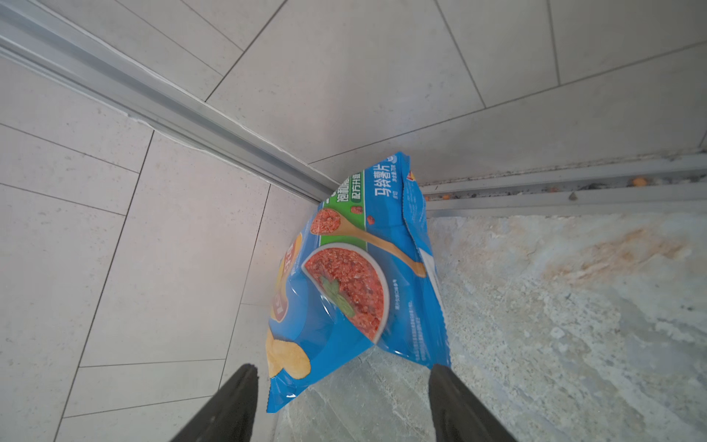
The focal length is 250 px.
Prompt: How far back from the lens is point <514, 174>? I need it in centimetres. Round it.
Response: Depth: 21 centimetres.

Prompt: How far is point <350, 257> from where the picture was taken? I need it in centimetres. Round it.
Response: About 16 centimetres from the camera.

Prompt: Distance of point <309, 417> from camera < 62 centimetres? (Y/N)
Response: Y

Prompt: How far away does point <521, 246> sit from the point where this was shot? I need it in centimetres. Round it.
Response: Its depth is about 18 centimetres.

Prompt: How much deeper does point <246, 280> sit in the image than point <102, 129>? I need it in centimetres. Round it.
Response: By about 9 centimetres.

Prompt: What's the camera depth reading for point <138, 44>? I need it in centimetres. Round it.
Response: I'd say 18 centimetres.

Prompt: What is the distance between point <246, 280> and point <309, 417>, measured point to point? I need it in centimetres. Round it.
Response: Around 17 centimetres, point to point.

